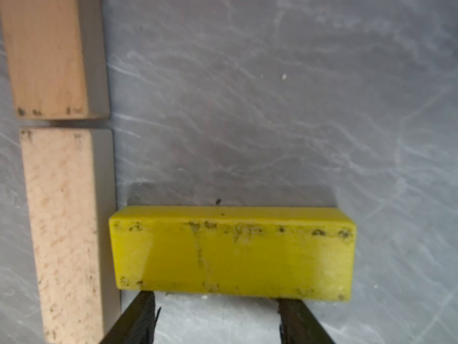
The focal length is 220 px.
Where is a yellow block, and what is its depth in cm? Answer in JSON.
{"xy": [272, 252], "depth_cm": 7.8}
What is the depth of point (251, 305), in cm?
10.3
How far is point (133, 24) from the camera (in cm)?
8.7
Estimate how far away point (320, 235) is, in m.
0.075
